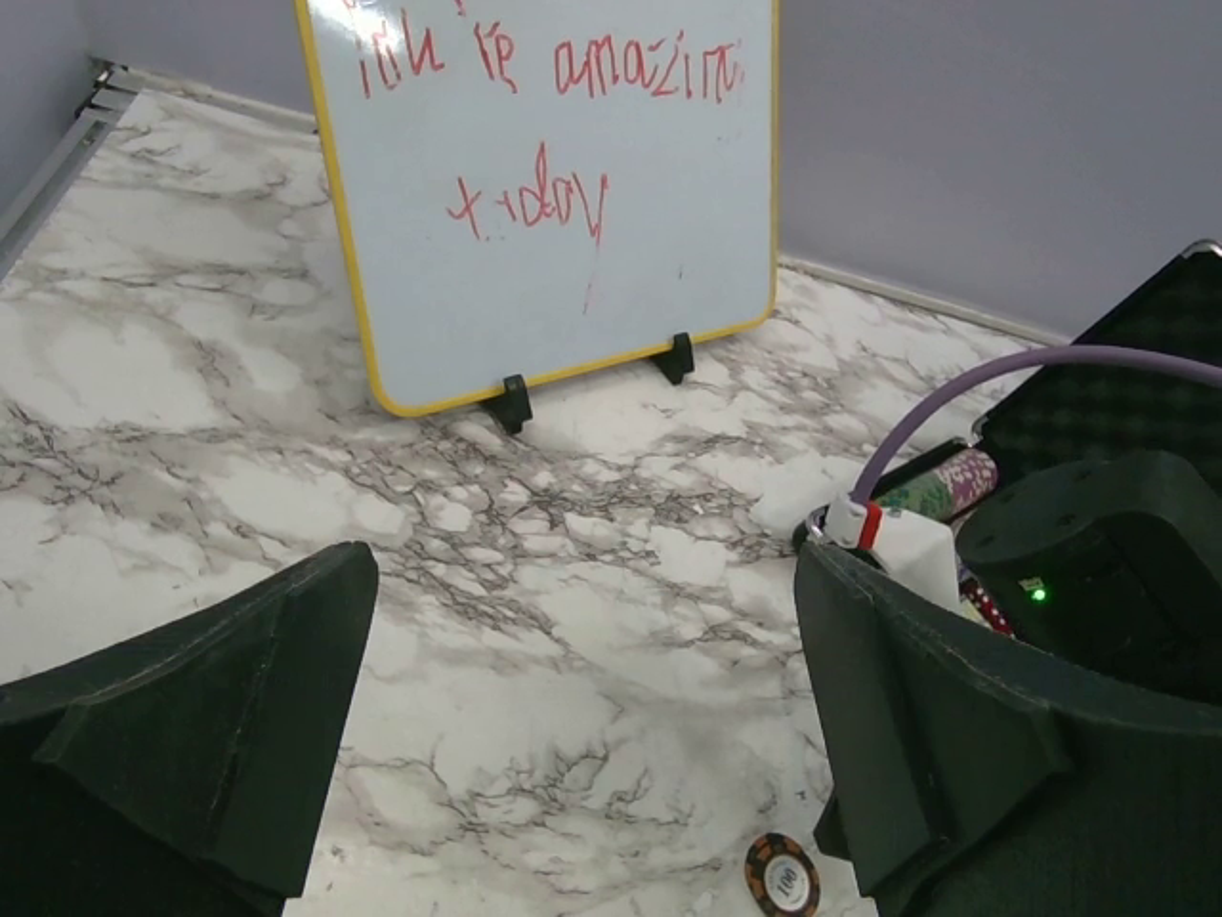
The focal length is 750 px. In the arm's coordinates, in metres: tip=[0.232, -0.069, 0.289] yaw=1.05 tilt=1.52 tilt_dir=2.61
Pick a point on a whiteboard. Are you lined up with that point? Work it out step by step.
Whiteboard: at (554, 167)
Where the gripper would land if lowered vertically: (420, 837)
Gap right in the picture ≈ 0.012 m
Gap up in the picture ≈ 0.370 m
Picture right, in the arm's axes = (cos(yaw), sin(yaw)) = (cos(1.05), sin(1.05)) = (0.498, 0.867)
Picture up, in the arm's axes = (-sin(yaw), cos(yaw)) = (-0.867, 0.498)
Move = gap right × picture right + gap up × picture up = 0.012 × (0.498, 0.867) + 0.370 × (-0.867, 0.498) = (-0.315, 0.195) m
New position = tip + move = (0.232, -0.069) + (-0.315, 0.195) = (-0.083, 0.126) m
Length of the move = √((-0.315)² + 0.195²) = 0.370 m
Lined up (within 0.02 m)? 0.370 ≥ 0.02, so no
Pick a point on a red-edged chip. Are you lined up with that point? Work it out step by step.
Red-edged chip: at (783, 877)
Where the gripper would land if lowered vertically: (420, 837)
Gap right in the picture ≈ 0.196 m
Gap up in the picture ≈ -0.008 m
Picture right, in the arm's axes = (cos(yaw), sin(yaw)) = (cos(1.05), sin(1.05)) = (0.498, 0.867)
Picture up, in the arm's axes = (-sin(yaw), cos(yaw)) = (-0.867, 0.498)
Move = gap right × picture right + gap up × picture up = 0.196 × (0.498, 0.867) + (-0.008) × (-0.867, 0.498) = (0.105, 0.166) m
New position = tip + move = (0.232, -0.069) + (0.105, 0.166) = (0.337, 0.097) m
Length of the move = √(0.105² + 0.166²) = 0.196 m
Lined up (within 0.02 m)? 0.196 ≥ 0.02, so no
